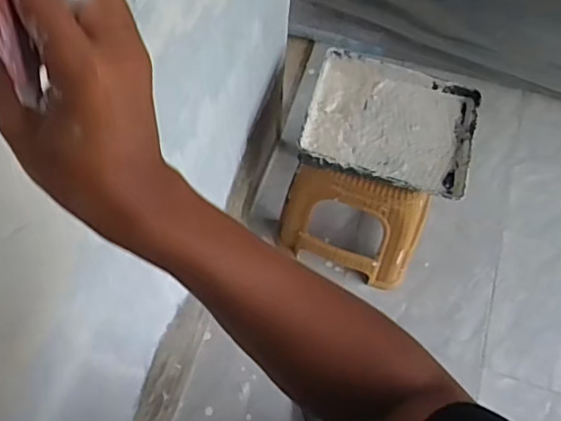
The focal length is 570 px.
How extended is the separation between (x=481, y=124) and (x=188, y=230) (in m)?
1.573

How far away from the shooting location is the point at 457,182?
1.161m

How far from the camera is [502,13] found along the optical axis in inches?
54.75

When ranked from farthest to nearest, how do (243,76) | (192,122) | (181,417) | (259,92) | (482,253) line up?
(482,253)
(181,417)
(259,92)
(243,76)
(192,122)

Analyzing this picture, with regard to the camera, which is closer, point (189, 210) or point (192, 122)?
point (189, 210)

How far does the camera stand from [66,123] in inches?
10.07

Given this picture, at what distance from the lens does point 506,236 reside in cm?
165.2

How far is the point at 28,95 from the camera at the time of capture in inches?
10.44

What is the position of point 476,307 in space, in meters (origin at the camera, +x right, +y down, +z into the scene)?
(0.529, 0.260, 1.563)

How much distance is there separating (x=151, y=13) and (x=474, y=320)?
128.4 centimetres

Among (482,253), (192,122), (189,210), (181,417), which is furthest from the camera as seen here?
(482,253)

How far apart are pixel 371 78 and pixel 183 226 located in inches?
39.93

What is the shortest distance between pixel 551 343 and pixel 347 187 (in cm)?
75.3

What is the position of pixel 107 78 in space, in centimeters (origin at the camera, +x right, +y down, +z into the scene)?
(-7.9, -6.0, 25.3)

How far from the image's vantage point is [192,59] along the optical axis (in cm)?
73.1

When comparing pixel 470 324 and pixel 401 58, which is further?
pixel 401 58

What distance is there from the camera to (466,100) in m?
1.218

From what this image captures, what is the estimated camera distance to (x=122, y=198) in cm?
28.9

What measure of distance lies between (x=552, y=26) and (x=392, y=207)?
2.110 feet

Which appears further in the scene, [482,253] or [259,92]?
[482,253]

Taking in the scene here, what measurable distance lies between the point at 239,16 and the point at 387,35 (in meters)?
0.915

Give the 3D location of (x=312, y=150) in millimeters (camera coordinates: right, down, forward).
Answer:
(66, -125, 1176)

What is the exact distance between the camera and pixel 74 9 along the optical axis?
25.3cm
